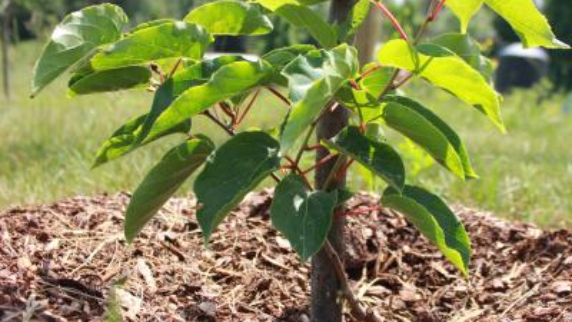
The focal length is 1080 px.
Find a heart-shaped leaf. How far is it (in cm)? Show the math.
Position in the image: (302, 215)
Edge pixels: (289, 175), (315, 252)
Apparent size = √((315 - 289)² + (252 - 175)²) = 81 px
True size ≈ 7.2 cm
Depth = focal length × true size / apparent size = 1080 × 7.2 / 81 = 96.0 cm
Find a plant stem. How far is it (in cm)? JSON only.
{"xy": [348, 291], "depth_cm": 101.1}
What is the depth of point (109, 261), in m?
1.064
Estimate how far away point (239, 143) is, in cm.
95.4
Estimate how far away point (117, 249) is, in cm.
107.9
